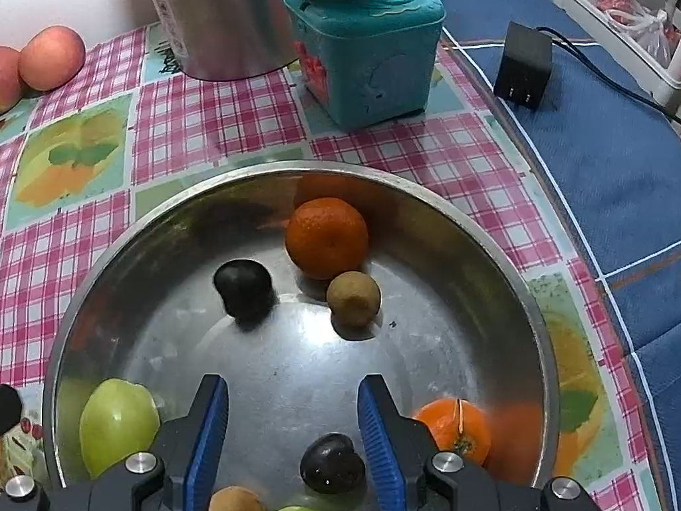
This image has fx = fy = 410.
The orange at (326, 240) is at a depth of 7 inches.
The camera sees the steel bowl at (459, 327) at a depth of 7 inches.
